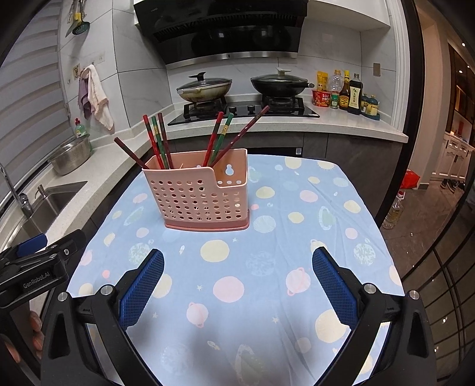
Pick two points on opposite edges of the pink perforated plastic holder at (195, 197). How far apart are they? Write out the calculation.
True span ≈ 15.8 cm
Edges: (194, 151), (199, 230)
Span in pixels = √((199 - 194)² + (230 - 151)²) = 79 px
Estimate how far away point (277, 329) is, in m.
0.209
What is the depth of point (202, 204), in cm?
32.6
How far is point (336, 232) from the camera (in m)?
0.334
